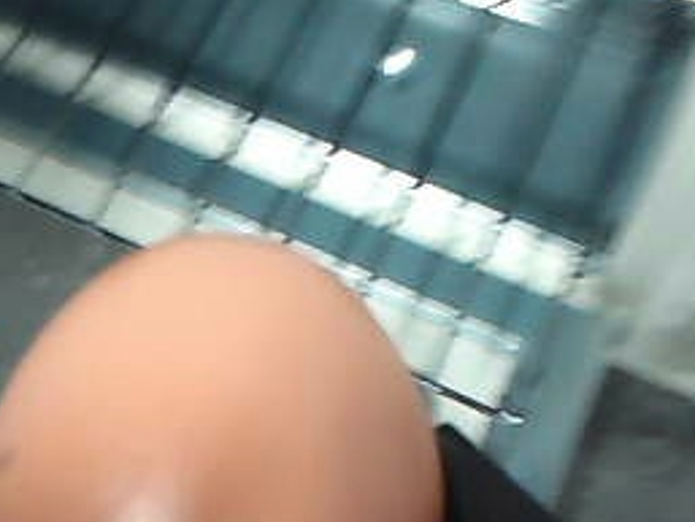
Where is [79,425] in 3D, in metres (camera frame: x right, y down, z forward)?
(-0.021, 0.013, 0.094)

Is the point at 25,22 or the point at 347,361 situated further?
the point at 25,22

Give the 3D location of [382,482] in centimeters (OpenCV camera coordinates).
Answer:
(0.3, 1.7, 9.7)

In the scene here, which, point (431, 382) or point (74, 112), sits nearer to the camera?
point (431, 382)

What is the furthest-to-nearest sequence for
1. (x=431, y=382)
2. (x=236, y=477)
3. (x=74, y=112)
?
(x=74, y=112)
(x=431, y=382)
(x=236, y=477)

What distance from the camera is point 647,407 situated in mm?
370

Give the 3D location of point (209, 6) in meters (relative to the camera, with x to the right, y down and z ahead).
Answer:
(-0.045, -0.085, 0.399)

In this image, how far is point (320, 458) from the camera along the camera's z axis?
9.4cm

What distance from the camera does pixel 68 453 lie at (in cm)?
9.3

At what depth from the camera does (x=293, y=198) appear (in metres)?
0.366

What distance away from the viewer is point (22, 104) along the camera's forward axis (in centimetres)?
38.5

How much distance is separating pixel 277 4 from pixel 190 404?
320 mm

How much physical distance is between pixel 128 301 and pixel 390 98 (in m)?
0.288

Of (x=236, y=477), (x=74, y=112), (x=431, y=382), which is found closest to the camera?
(x=236, y=477)

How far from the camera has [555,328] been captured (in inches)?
13.99

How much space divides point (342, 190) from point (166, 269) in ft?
0.859

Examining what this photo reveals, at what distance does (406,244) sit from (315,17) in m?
0.088

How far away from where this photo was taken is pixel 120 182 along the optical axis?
15.42 inches

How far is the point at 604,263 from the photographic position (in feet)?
1.011

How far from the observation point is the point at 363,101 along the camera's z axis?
1.256ft

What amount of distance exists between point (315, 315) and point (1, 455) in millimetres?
28

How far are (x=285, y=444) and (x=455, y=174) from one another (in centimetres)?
28.4
